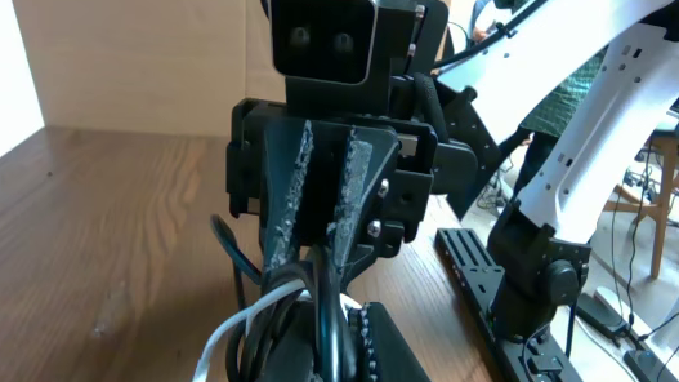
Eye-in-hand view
what's the real distance the surface at x=152, y=281 to the surface at x=494, y=97
Answer: About 44.6 centimetres.
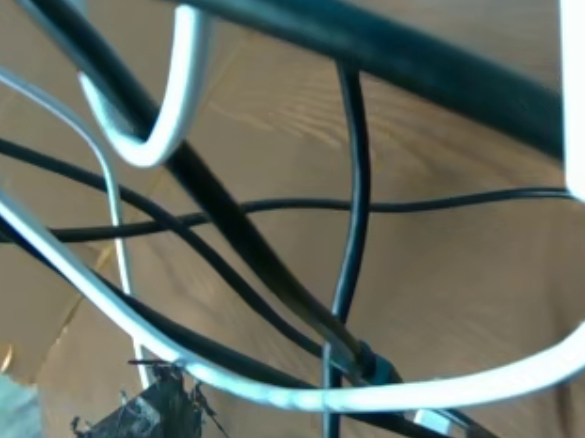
what's the real distance the surface at x=21, y=170 to the surface at x=237, y=341
Answer: About 50.3 centimetres.
